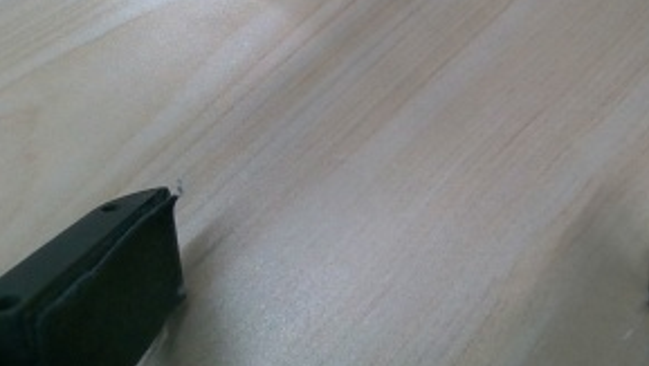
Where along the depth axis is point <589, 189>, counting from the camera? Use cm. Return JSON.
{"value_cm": 10.4}
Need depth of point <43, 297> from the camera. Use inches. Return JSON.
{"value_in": 2.3}
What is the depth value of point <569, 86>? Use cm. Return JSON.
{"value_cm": 11.7}
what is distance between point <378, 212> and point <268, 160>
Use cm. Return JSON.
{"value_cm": 2.8}
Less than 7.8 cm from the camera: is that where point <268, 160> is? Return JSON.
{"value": false}
